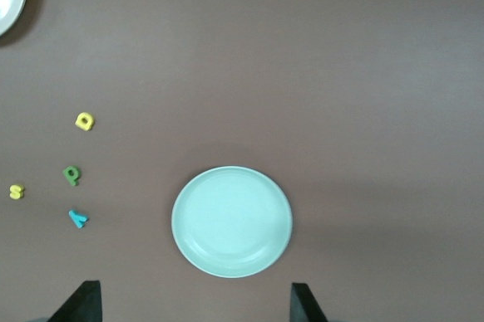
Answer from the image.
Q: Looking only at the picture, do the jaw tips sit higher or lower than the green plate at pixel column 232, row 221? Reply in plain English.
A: The jaw tips are lower in the picture.
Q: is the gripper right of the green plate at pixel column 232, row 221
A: No
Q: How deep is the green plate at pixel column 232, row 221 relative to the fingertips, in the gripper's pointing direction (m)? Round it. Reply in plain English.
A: To be level with the green plate at pixel column 232, row 221, the gripper must still advance 0.39m.
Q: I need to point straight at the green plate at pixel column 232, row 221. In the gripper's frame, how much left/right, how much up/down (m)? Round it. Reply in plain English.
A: The alignment correction needed for the green plate at pixel column 232, row 221 in the tool frame is 0.04m right and 0.07m down.
